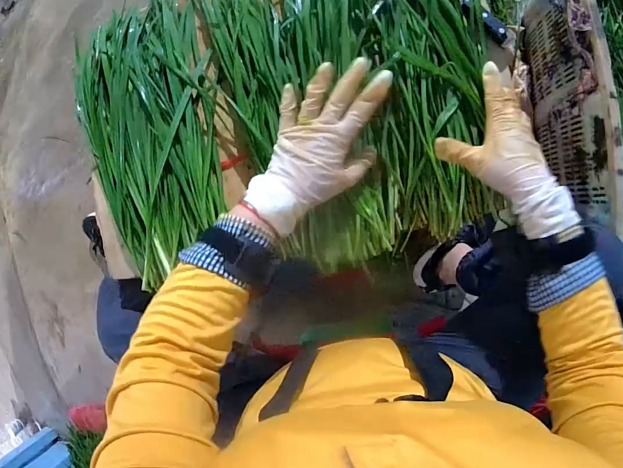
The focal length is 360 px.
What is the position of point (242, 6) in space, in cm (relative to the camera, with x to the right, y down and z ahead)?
(-9.9, -29.3, 39.6)

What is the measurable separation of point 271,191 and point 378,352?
0.206 meters

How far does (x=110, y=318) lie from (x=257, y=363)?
253 millimetres

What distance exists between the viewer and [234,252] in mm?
316

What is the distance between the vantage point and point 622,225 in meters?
0.376

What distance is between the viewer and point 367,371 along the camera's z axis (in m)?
0.348

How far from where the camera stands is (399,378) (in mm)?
329

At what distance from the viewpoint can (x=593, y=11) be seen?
0.347m

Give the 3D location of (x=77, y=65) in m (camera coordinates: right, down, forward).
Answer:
(-0.401, -0.261, 0.454)

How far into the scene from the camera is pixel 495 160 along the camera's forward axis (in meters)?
0.309

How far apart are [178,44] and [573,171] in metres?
0.697

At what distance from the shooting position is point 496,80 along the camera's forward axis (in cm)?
33.7

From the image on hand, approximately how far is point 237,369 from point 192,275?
0.878ft

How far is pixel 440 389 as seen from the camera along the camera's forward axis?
0.989 ft

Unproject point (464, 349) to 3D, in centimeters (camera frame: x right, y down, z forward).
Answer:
(17.0, 13.7, 36.8)

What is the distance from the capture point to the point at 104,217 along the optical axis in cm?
48.3
